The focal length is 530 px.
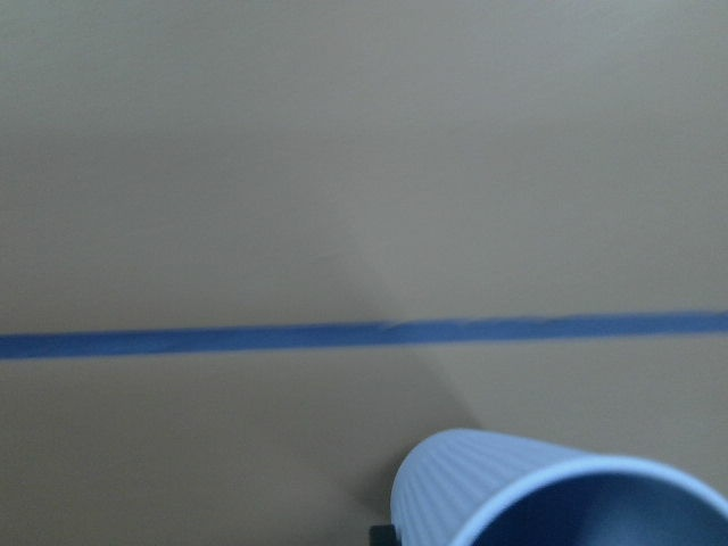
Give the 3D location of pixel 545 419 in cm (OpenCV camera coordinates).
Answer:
(7.2, 5.7, 21.0)

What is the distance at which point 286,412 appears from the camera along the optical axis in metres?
0.205

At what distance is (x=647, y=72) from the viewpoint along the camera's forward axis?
207mm

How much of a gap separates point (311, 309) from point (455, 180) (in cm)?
7.5

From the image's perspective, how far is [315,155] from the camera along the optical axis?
7.92 inches

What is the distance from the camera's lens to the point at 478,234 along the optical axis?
0.206 m

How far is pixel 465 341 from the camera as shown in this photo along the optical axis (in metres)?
0.207

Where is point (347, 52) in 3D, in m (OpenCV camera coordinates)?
(-0.006, -0.084, 0.199)

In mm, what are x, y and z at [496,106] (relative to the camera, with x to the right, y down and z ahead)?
(51, -65, 204)

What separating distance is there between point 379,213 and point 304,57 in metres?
0.065

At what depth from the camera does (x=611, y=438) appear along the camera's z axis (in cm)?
21.1

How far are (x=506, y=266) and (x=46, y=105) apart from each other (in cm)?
18.4

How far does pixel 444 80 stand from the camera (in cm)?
20.2

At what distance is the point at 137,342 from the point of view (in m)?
0.201

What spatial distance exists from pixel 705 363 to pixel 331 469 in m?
0.156

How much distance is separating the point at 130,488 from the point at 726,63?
11.29 inches

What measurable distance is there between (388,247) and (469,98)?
6.5 centimetres

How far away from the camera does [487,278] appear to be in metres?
0.207
